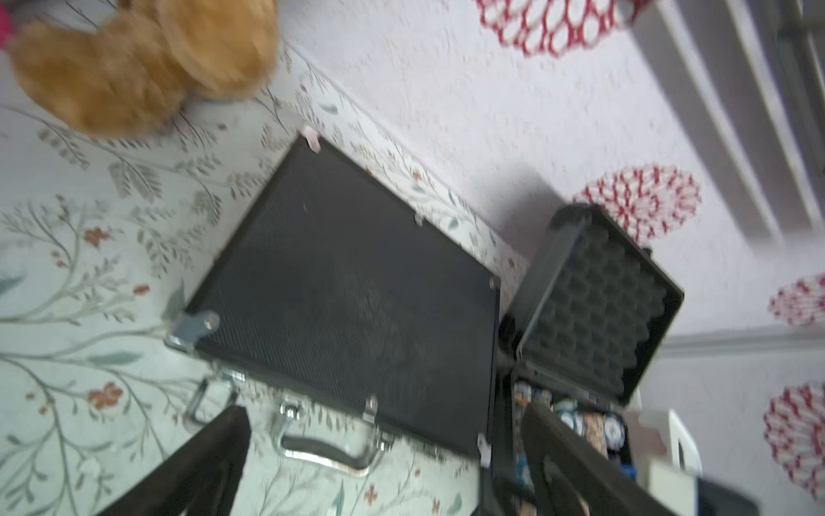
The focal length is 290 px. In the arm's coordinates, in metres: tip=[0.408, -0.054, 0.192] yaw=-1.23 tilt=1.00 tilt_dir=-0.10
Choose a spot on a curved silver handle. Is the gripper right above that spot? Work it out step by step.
Curved silver handle: pixel (302, 448)
Spot straight below the gripper: (266, 399)
Error right in the image ≈ 0.033 m
Error up in the image ≈ -0.035 m
Image right, in the arm's axes = (cos(yaw), sin(yaw)) = (cos(-1.23), sin(-1.23)) = (0.334, -0.942)
Image up, in the arm's axes = (-sin(yaw), cos(yaw)) = (0.942, 0.334)
Move = error right × image right + error up × image up = 0.033 × (0.334, -0.942) + (-0.035) × (0.942, 0.334) = (-0.022, -0.043) m
Goal = tip + move = (0.408, -0.054) + (-0.022, -0.043) = (0.386, -0.097) m
Distance to move = √((-0.022)² + (-0.043)²) = 0.048 m
Lined up (within 0.02 m)? 0.048 ≥ 0.02, so no
